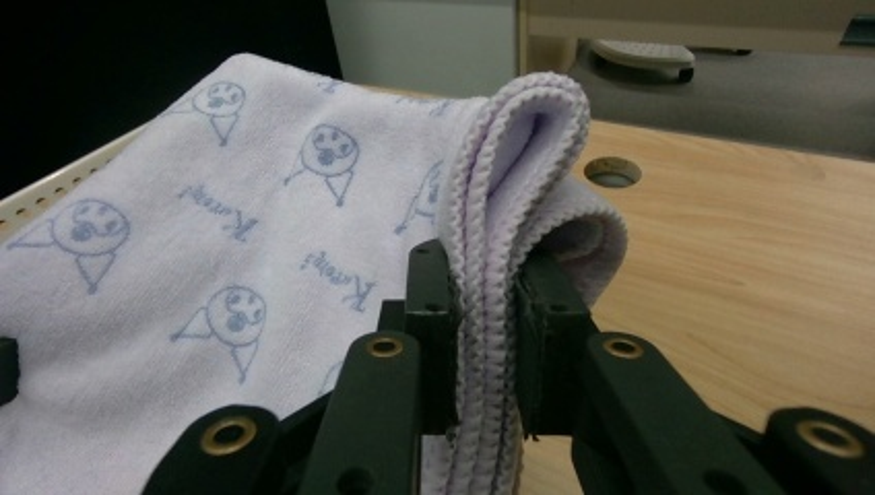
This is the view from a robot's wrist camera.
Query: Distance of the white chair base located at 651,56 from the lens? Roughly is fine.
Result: around 164 cm
